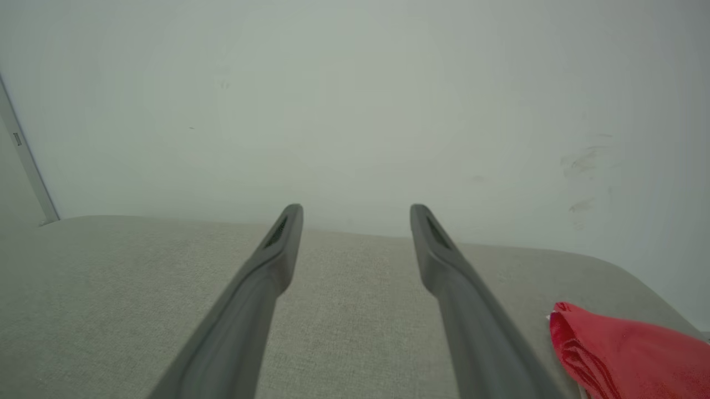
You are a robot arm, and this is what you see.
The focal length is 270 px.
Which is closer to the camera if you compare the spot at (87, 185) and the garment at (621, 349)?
the garment at (621, 349)

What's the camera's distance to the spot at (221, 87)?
~23.3 inches

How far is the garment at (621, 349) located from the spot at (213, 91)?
~29.7 inches

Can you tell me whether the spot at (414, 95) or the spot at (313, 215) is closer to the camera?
the spot at (414, 95)

